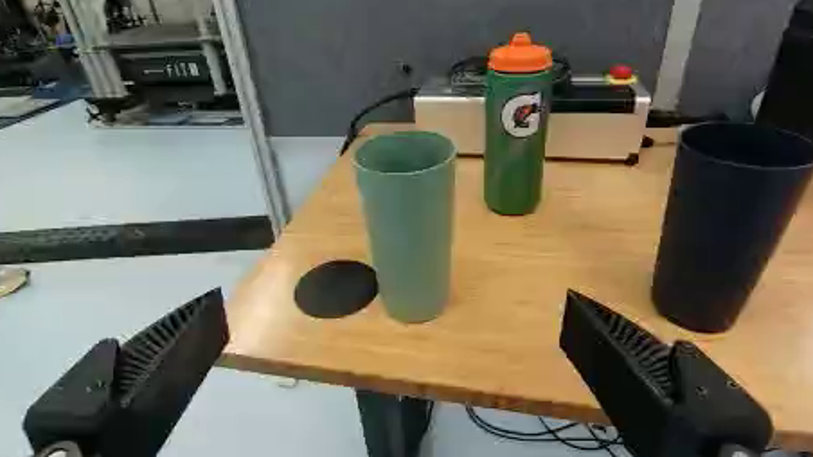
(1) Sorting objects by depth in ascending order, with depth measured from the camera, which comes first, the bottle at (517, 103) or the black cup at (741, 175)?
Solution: the black cup
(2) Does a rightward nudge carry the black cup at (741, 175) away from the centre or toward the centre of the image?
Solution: away from the centre
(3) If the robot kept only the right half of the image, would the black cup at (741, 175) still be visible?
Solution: yes
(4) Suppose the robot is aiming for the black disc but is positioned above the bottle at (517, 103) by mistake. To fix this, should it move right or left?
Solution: left
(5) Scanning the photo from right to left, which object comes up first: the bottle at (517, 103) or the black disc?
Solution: the bottle
